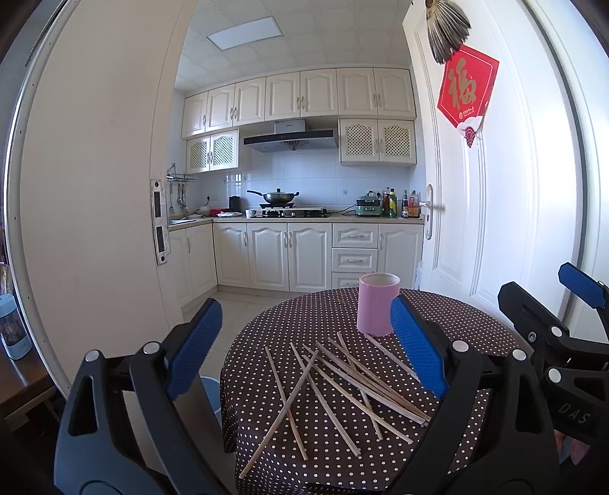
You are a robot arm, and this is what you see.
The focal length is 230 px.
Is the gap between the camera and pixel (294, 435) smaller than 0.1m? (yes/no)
no

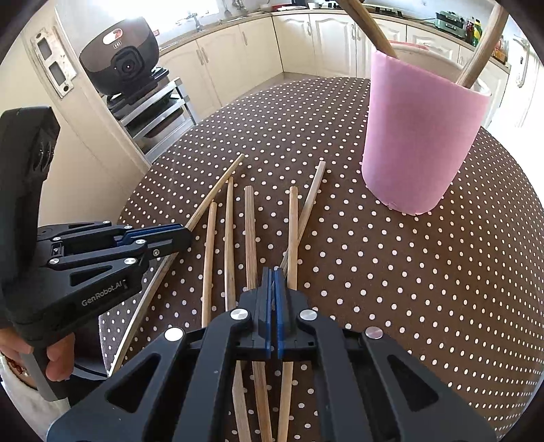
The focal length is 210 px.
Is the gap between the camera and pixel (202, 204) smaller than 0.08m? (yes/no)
no

